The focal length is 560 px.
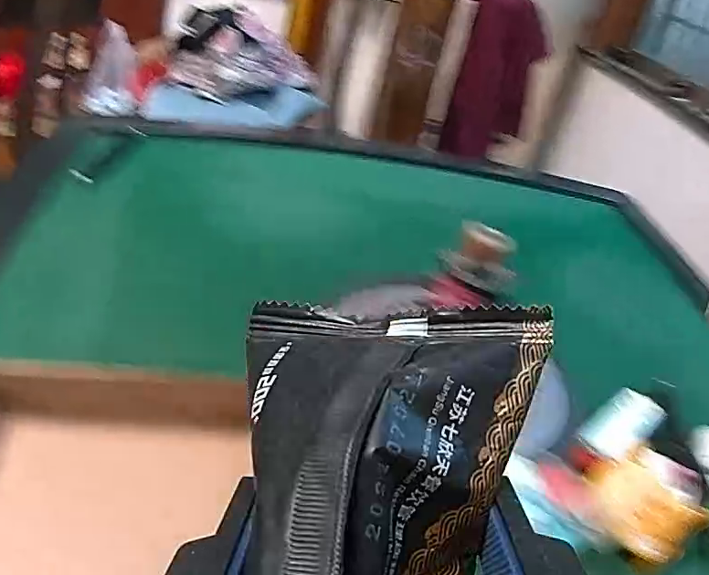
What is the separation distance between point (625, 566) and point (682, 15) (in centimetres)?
214.7

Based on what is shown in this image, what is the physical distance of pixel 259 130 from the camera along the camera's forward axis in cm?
75.5

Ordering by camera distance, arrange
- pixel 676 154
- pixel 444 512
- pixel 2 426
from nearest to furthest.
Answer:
pixel 444 512
pixel 2 426
pixel 676 154

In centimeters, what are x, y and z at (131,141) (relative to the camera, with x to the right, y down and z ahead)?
(-28.6, -19.3, 66.7)

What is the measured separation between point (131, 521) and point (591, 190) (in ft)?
2.679

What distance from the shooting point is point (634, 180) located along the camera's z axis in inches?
67.01

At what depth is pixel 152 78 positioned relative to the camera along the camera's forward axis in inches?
72.79

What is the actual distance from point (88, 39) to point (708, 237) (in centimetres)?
233.4

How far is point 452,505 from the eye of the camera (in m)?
0.093

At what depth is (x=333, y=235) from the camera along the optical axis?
0.567m

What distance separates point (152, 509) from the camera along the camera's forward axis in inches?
11.15

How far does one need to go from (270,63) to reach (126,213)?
147.3 centimetres

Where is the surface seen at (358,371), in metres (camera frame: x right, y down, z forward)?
(0.001, 0.015, 0.101)

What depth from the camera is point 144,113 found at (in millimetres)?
1770

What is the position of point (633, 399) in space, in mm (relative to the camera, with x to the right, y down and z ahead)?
(226, 87, 409)

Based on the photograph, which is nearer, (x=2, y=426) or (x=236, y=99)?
(x=2, y=426)

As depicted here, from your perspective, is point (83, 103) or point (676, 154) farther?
point (83, 103)

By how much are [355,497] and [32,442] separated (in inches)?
11.75

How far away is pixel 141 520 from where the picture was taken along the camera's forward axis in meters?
0.276

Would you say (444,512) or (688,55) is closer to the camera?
(444,512)

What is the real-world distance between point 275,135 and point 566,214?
41.7 centimetres

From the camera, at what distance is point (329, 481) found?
3.43 inches

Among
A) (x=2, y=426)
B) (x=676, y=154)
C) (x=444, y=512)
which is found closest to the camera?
(x=444, y=512)
